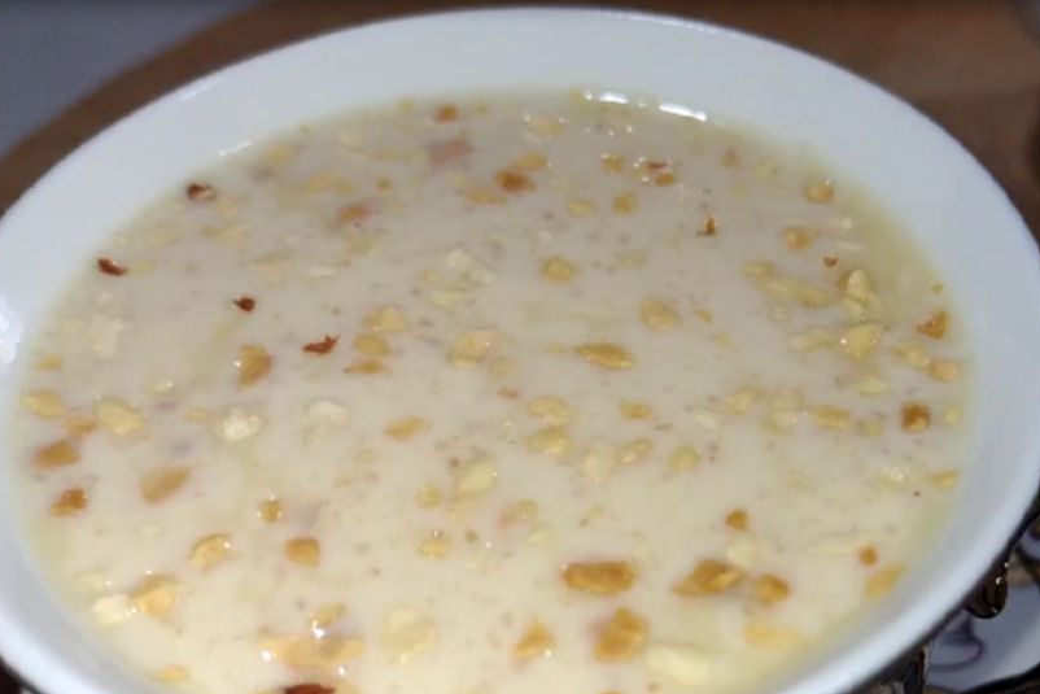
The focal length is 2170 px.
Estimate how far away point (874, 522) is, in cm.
17.7
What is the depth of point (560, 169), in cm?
21.2
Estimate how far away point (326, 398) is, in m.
0.18
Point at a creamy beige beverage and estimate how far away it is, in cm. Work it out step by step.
Pixel: (493, 423)
Endpoints: (18, 470), (960, 384)
Size in the image = √((960 - 18)² + (470 - 384)²) = 946 px
Actual size ≈ 8.0 cm
Distance from the camera = focal length × actual size / size in the image = 2170 × 8.0 / 946 = 18.4 cm
